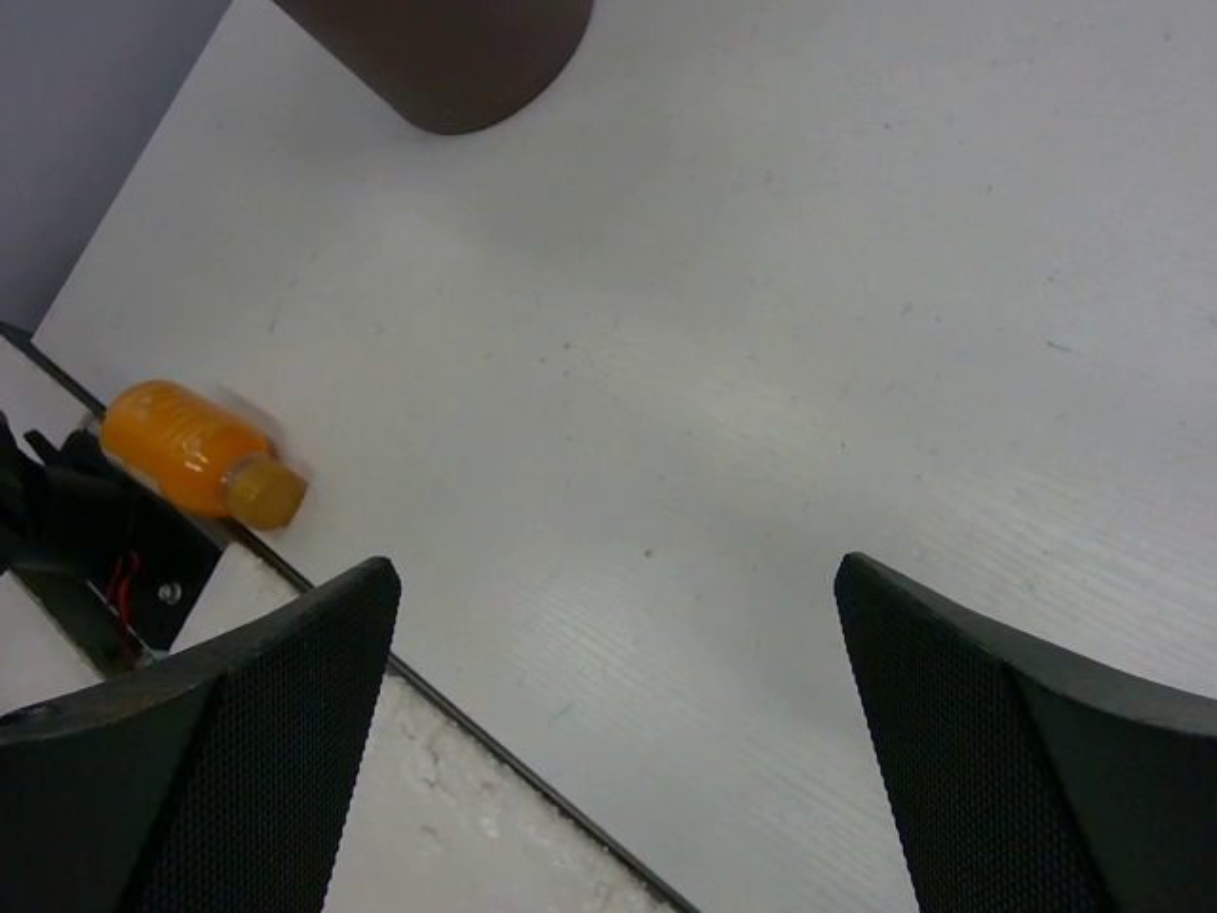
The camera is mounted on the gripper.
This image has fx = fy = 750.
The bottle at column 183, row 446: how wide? 0.060 meters
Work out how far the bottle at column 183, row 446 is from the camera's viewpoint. 0.418 meters
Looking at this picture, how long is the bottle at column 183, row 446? 0.123 meters
